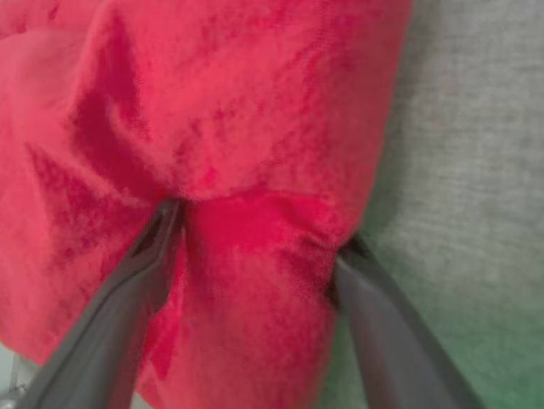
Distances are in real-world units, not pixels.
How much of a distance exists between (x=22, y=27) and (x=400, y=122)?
18.1 cm

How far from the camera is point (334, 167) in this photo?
79 millimetres

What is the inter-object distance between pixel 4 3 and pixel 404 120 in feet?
0.660

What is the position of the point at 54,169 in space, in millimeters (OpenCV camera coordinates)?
(-64, -10, 95)

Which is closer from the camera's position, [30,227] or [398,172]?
[398,172]

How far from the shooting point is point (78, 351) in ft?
0.197

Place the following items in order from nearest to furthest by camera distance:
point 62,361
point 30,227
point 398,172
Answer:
1. point 62,361
2. point 398,172
3. point 30,227

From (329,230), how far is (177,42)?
57 mm

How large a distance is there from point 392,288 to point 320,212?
2.2cm

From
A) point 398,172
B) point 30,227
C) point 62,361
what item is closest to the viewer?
point 62,361

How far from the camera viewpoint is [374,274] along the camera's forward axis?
0.257 ft

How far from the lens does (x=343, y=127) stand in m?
0.077

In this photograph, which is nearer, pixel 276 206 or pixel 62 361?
pixel 62 361

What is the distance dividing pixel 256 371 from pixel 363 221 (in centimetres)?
4.7

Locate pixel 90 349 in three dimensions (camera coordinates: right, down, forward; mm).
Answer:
(-33, 26, 61)

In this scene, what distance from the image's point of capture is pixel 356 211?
83 millimetres

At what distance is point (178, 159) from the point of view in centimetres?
8.9

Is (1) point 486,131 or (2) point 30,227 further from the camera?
(2) point 30,227

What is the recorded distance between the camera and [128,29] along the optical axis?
80 mm

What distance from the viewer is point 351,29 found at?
0.070 m

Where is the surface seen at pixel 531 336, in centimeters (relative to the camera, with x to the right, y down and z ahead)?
(5.0, 2.5, 7.0)

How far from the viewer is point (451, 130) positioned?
2.96 inches
